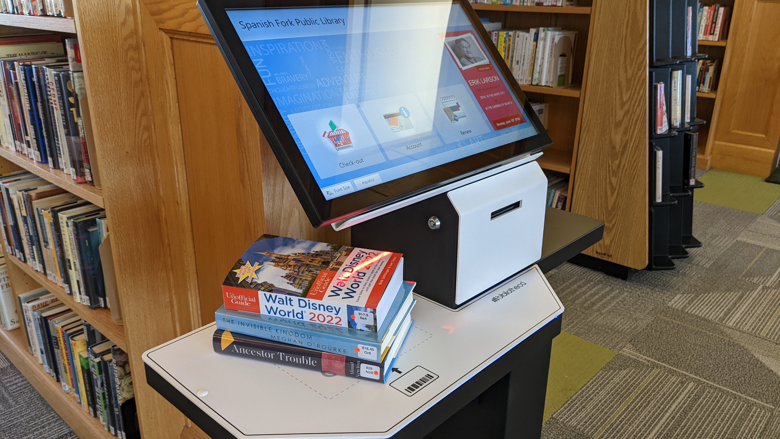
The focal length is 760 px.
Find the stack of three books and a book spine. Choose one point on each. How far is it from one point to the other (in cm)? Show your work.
Stack of three books: at (316, 307), depth ≈ 93.2 cm
Book spine: at (296, 356), depth ≈ 95.1 cm
Gap across the image ≈ 6.9 cm
Depth gap = 95.1 − 93.2 = 1.9 cm
Total distance = √(gap across the image² + depth gap²) = √(6.9² + 1.9²) = 7.2 cm
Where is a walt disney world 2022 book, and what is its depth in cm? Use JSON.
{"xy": [314, 283], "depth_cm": 95.3}
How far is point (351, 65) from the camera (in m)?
1.00
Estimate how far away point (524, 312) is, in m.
1.09
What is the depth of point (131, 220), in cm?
136.6
